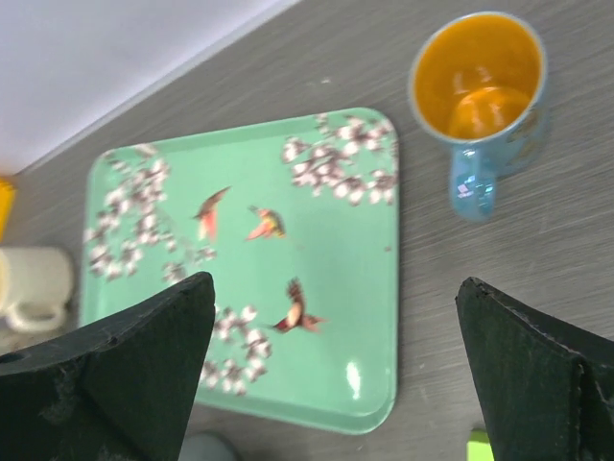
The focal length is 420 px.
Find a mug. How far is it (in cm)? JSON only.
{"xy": [21, 276], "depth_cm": 54.4}
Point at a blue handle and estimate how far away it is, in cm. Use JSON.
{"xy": [474, 175], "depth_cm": 27.2}
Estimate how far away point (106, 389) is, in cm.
8.1
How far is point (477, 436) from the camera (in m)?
0.335
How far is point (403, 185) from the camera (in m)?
0.395
